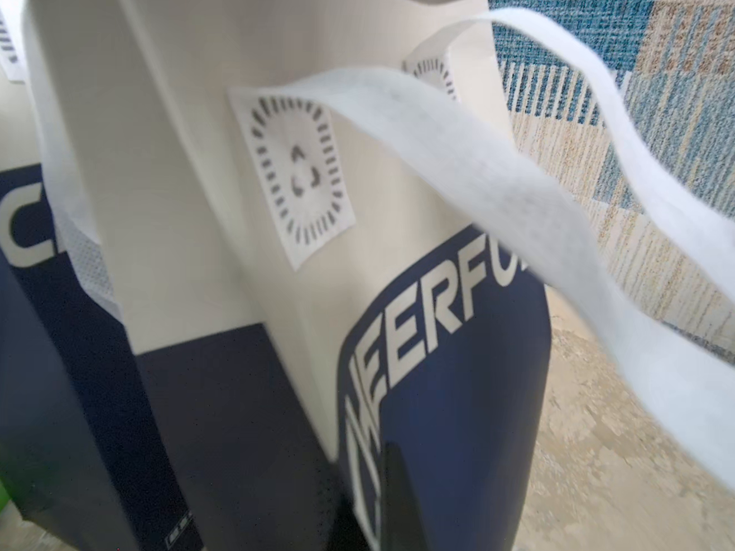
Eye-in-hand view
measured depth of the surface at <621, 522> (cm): 23
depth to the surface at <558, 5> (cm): 45
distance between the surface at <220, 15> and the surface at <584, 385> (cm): 36
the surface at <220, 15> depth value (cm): 6
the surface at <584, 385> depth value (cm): 32
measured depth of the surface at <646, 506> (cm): 24
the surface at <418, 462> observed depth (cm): 9
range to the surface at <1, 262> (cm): 11
